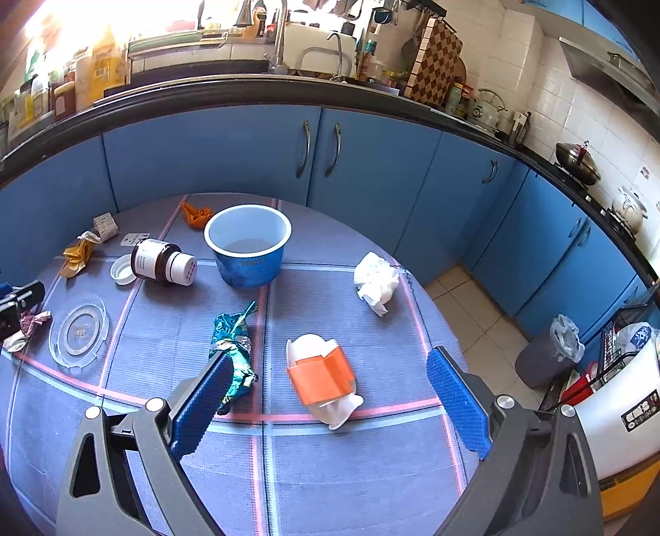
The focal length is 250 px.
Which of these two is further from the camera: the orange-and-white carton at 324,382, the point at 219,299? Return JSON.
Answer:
{"estimate": "point at 219,299"}
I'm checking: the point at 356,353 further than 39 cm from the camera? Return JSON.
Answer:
{"estimate": false}
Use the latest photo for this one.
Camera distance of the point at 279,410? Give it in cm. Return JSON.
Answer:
{"estimate_cm": 17.2}
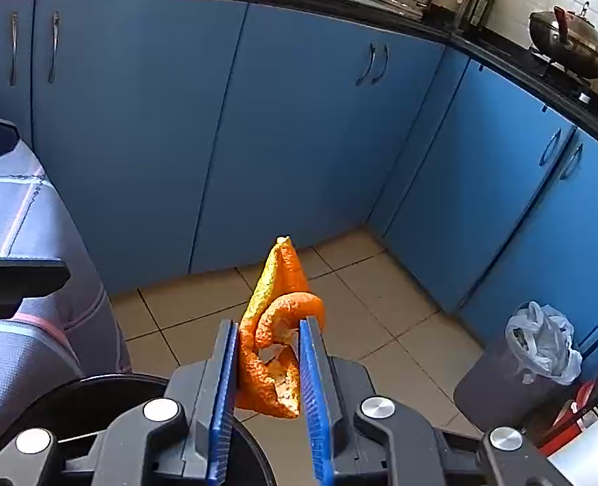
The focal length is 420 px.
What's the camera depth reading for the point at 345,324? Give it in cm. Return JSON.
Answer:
{"estimate_cm": 116.1}
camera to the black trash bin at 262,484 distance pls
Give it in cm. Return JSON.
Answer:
{"estimate_cm": 28.4}
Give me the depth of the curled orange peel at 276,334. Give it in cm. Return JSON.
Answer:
{"estimate_cm": 12.2}
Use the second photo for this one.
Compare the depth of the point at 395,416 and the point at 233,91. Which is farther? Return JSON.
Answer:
{"estimate": "point at 233,91"}
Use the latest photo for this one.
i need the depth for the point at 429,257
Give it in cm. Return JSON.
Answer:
{"estimate_cm": 130.4}
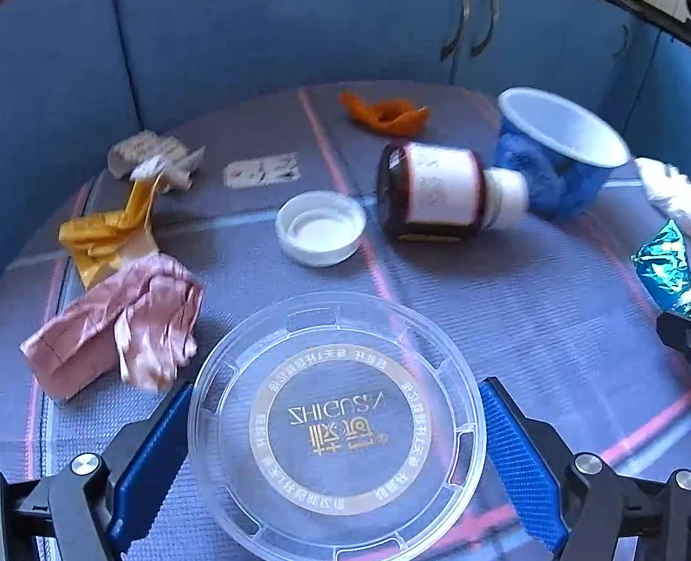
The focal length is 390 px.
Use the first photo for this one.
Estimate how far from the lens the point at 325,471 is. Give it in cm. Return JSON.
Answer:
{"estimate_cm": 14.4}
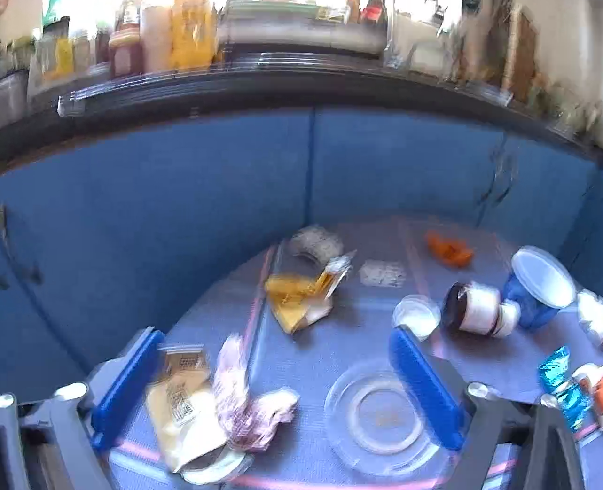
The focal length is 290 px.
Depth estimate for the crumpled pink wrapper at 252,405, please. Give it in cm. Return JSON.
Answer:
{"estimate_cm": 15.5}
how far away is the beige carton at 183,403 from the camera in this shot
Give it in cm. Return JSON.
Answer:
{"estimate_cm": 14.6}
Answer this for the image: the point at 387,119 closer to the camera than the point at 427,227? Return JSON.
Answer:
{"estimate": true}
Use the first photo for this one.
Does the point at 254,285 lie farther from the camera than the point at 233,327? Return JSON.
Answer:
{"estimate": true}
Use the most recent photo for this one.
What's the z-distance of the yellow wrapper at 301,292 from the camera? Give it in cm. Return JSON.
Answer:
{"estimate_cm": 24.2}
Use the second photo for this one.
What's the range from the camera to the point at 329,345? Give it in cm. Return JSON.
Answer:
{"estimate_cm": 108.8}
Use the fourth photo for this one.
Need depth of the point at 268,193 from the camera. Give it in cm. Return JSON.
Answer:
{"estimate_cm": 29.7}
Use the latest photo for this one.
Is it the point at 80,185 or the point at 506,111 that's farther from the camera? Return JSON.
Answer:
{"estimate": "point at 506,111"}
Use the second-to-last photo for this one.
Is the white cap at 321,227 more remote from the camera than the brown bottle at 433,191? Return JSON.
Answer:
{"estimate": true}
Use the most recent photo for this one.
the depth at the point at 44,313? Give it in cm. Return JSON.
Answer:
{"estimate_cm": 25.8}
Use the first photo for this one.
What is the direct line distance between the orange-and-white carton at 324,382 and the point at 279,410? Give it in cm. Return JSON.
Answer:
{"estimate_cm": 4.6}
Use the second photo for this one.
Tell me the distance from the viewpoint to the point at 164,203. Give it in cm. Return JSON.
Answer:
{"estimate_cm": 84.9}
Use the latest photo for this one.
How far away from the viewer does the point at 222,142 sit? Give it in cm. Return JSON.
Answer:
{"estimate_cm": 24.7}
